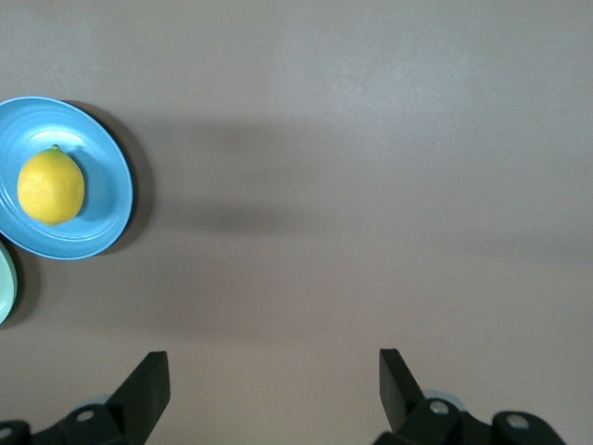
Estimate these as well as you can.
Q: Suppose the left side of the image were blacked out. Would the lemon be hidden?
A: yes
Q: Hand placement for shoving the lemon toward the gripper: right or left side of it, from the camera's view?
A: left
